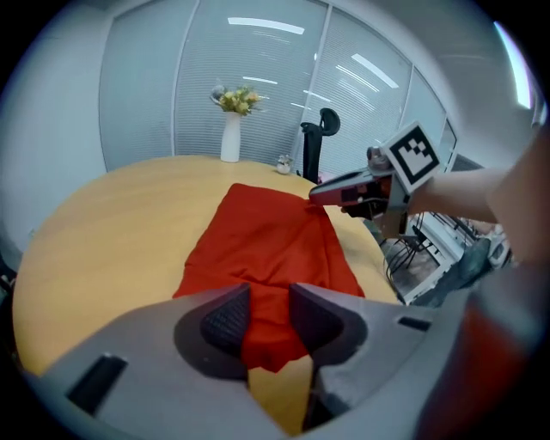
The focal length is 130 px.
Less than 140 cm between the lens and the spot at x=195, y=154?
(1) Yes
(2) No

1

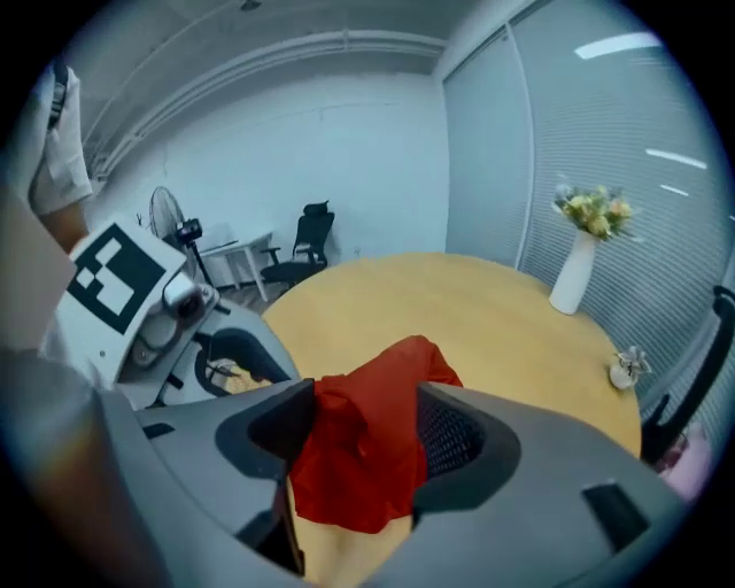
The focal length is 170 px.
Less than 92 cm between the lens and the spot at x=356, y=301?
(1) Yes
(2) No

1

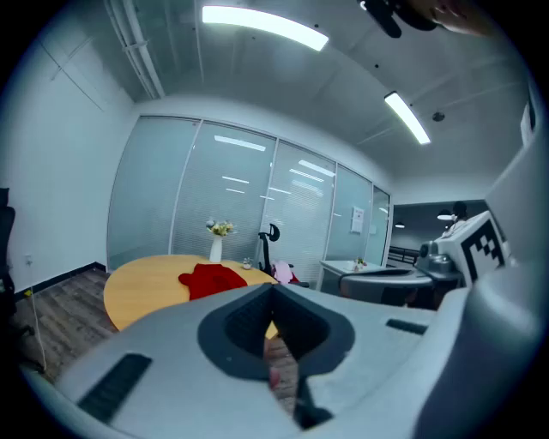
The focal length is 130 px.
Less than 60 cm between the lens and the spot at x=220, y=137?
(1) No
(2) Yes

1

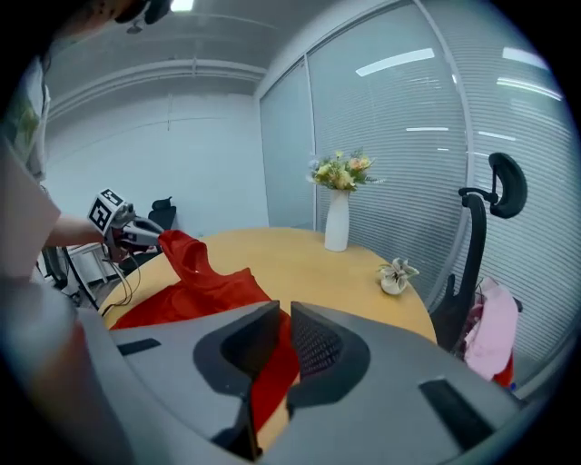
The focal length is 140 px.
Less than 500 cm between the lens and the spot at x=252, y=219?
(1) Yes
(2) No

1

